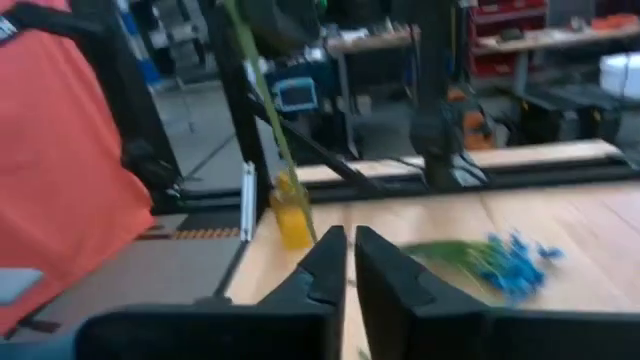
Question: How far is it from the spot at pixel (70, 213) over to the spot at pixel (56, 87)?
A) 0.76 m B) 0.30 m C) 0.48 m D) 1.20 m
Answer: A

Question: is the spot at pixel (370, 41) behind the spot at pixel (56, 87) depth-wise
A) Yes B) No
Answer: A

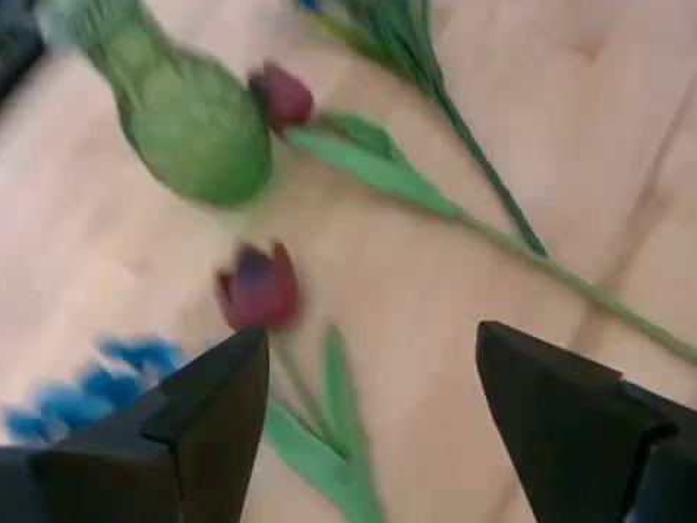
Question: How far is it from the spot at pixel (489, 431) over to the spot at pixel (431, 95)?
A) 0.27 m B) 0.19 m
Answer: B

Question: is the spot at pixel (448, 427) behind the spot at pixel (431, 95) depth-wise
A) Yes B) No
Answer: B

